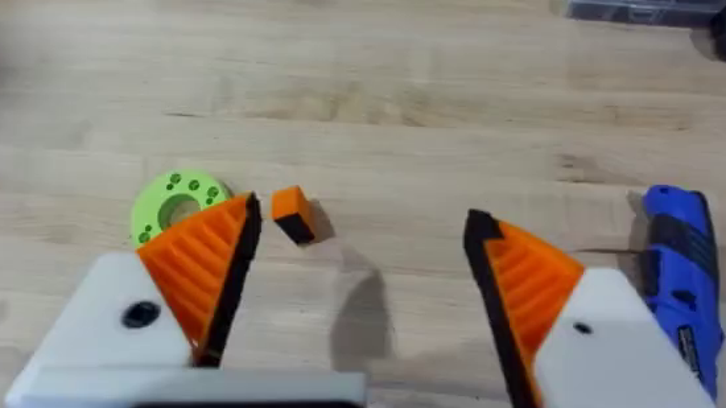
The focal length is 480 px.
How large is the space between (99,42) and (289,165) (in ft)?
0.852

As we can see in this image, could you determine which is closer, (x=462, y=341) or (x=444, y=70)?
(x=462, y=341)

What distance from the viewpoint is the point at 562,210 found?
410 mm

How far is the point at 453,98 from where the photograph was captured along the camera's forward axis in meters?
0.450

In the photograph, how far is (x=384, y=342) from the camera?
1.275 feet

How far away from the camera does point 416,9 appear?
0.484 metres

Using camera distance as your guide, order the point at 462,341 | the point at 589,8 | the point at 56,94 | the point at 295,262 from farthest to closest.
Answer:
the point at 56,94 → the point at 589,8 → the point at 295,262 → the point at 462,341

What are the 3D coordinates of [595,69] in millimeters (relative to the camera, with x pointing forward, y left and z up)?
(448, -217, 126)

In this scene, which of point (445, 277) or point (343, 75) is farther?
point (343, 75)

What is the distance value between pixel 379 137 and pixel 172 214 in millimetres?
201

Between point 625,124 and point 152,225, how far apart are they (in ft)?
1.388

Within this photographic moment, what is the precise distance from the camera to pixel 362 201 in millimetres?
426

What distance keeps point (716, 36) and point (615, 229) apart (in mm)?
210

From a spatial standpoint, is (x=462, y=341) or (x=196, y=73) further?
(x=196, y=73)

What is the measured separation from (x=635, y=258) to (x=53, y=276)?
19.55 inches

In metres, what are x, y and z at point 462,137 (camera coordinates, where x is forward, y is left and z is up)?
(0.437, -0.090, 0.060)

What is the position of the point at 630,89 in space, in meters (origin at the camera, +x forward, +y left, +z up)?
(0.440, -0.243, 0.105)

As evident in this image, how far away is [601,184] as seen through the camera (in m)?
0.414

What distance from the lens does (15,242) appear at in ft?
1.444

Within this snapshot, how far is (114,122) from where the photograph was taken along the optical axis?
471 millimetres

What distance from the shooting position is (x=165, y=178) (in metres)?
0.427

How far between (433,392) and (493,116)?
24.3 centimetres

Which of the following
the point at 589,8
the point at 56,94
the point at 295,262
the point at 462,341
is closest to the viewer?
the point at 462,341
